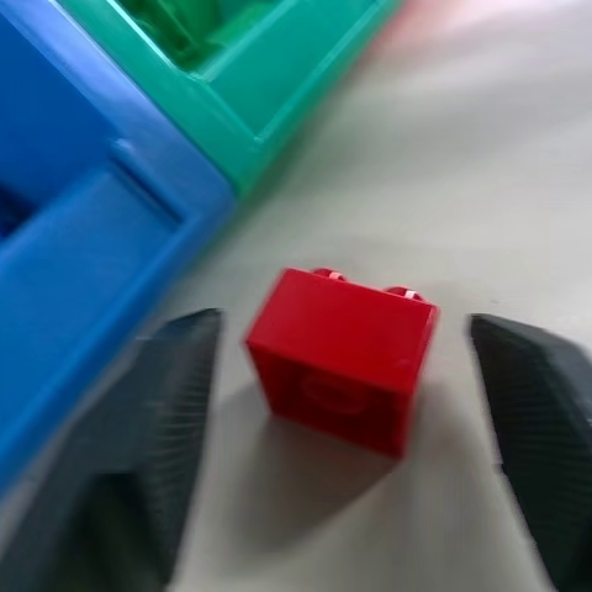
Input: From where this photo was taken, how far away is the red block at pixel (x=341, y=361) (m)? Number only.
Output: 0.092
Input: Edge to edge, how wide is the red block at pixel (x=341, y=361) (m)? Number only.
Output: 0.034
